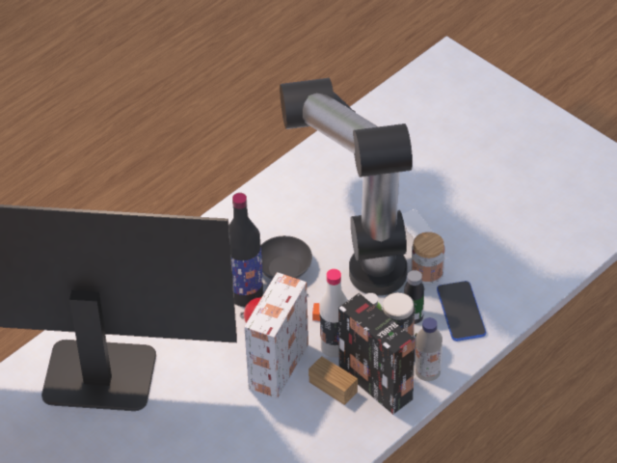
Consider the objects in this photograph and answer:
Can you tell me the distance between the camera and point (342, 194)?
4.437 m

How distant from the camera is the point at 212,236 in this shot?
3.738 meters

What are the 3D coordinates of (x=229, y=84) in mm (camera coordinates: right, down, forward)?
(-221, -414, 5573)

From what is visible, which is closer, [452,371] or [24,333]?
[452,371]

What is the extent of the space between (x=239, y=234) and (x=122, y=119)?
1.500 meters

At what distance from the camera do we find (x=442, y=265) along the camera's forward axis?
422.6 cm

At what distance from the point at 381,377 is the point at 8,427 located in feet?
2.509

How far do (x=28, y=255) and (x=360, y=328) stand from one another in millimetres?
668

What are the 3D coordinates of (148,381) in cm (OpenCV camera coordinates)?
(-32.9, 30.9, 408.1)

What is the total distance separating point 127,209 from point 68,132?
34.3 cm

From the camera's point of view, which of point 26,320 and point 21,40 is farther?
point 21,40

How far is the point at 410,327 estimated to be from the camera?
4069 mm

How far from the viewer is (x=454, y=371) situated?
4.095 metres

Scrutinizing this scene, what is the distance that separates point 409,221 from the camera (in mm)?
4312

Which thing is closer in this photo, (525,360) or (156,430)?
(156,430)

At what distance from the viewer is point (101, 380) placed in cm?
406.5

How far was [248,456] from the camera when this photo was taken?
396.2 centimetres
